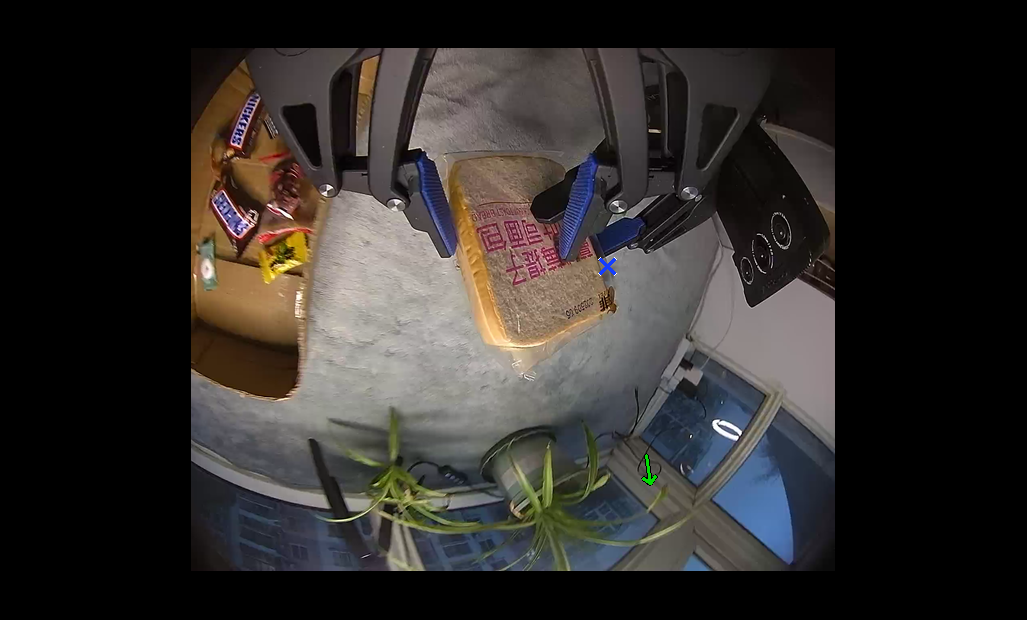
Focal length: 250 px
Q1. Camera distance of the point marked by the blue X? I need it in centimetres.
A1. 32.0 cm

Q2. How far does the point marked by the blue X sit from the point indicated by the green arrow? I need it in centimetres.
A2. 69.8 cm

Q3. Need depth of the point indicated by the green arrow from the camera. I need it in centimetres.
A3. 54.9 cm

